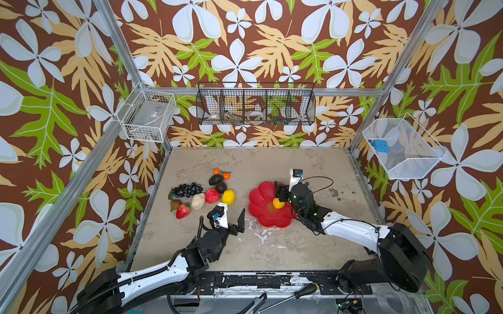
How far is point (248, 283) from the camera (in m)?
0.77
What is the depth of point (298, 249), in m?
0.84
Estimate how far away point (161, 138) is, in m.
0.81
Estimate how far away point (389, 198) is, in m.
0.93
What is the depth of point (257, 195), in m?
0.98
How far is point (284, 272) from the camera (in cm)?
79.7
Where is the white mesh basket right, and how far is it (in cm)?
(412, 154), 79.3 cm
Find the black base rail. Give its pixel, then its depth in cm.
(326, 282), 75.7 cm
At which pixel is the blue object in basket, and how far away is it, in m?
(380, 145), 0.874 m
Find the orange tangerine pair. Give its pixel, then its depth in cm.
(226, 175), 105.8 cm
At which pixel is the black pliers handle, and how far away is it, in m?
(261, 299), 0.720 m
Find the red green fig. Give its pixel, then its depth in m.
(175, 203), 0.935 m
